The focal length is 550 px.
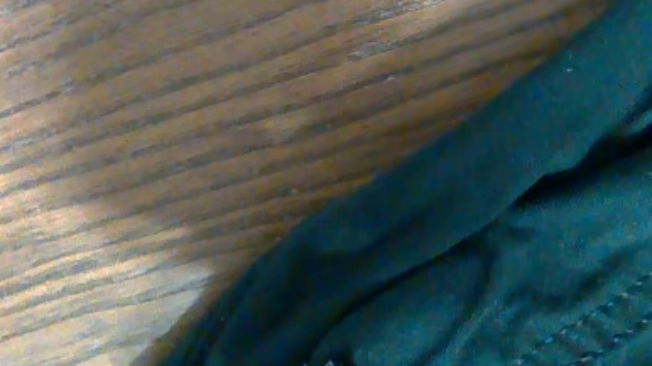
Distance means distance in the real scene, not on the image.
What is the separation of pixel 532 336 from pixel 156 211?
0.283 ft

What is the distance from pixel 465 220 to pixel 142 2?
0.079 meters

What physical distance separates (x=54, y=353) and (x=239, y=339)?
48mm

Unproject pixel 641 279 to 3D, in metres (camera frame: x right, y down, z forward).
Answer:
(0.066, 0.020, 0.115)

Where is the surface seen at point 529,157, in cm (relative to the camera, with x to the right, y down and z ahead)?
(4.0, -0.5, 10.9)

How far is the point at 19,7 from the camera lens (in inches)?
4.40

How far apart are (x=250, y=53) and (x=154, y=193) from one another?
37 mm

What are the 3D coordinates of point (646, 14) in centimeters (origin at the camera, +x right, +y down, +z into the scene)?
(6.0, -3.2, 10.4)

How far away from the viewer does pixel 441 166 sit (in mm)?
111

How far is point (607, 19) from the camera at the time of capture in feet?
0.343

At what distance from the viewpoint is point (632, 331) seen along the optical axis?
0.117 m

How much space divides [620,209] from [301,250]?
6.4 cm

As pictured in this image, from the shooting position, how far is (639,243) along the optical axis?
0.112 meters

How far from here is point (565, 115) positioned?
0.107m

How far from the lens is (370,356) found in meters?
0.116

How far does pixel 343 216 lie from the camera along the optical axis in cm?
11.5

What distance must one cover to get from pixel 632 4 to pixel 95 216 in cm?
11.8

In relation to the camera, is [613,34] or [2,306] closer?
[613,34]

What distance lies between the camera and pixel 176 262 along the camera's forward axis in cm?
12.3
